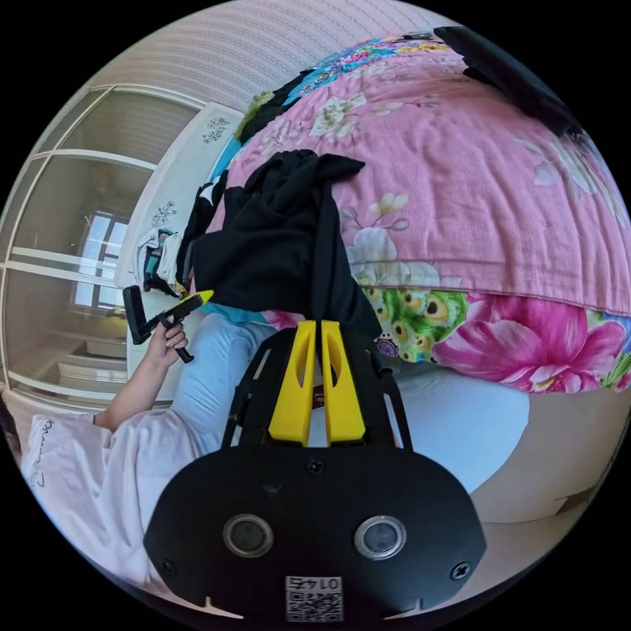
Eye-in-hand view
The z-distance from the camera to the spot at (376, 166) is 18.5 cm.
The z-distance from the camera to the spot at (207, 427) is 29.3 cm.
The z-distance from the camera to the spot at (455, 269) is 14.2 cm.
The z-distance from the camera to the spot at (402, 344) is 20.0 cm.
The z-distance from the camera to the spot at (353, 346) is 9.5 cm.
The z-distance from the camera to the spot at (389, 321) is 20.6 cm.
